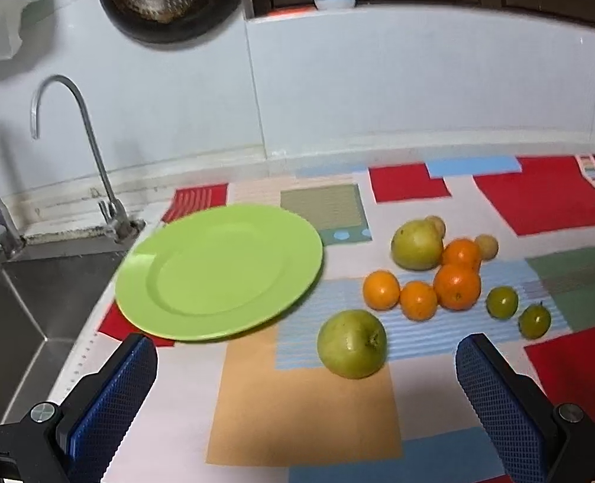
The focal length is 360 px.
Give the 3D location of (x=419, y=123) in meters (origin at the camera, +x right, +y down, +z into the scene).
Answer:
(0.183, -0.178, 0.507)

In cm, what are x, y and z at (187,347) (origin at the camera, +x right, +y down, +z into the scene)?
(-9.5, 9.2, 29.4)

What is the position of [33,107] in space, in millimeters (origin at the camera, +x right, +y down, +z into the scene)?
(-283, -141, 293)

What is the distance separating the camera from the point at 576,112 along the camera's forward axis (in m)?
0.469

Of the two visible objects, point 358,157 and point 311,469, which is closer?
point 311,469

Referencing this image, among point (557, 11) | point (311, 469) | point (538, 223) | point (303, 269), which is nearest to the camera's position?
point (311, 469)

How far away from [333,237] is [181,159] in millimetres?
291

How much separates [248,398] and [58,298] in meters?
0.335

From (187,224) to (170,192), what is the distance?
5.57 inches

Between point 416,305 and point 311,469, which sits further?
point 416,305

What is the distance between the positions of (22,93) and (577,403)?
83.5 cm

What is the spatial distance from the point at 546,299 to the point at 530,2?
1.698 ft

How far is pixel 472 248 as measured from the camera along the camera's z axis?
30.7 centimetres

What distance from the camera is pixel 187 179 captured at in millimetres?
548

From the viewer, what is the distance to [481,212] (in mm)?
417

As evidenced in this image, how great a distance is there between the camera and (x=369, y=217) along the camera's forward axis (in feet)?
1.429

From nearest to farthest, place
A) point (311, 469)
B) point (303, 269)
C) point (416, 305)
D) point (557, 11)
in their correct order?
point (311, 469), point (416, 305), point (303, 269), point (557, 11)

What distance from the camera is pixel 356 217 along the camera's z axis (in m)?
0.439

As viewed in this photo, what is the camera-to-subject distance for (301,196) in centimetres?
49.5

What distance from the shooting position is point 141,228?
0.522 meters

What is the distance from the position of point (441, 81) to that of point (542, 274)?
0.317m

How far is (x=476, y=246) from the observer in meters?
0.310

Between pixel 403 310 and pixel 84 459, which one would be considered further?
pixel 403 310
